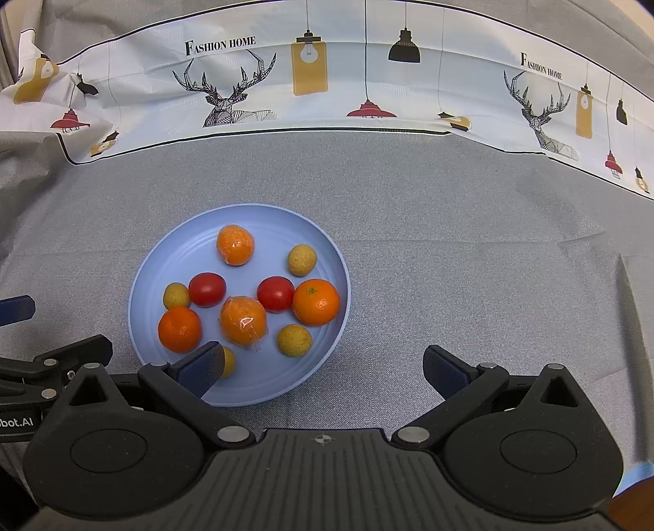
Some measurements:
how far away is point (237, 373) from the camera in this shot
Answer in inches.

Approximately 9.1 inches

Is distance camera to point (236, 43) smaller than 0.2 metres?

No

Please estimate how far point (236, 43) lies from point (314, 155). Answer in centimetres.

Approximately 28.5 centimetres

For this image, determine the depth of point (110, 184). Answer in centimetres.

Approximately 36.3 centimetres

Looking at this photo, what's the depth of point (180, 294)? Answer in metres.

Approximately 0.248 metres

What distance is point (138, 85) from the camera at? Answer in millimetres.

Approximately 416 millimetres

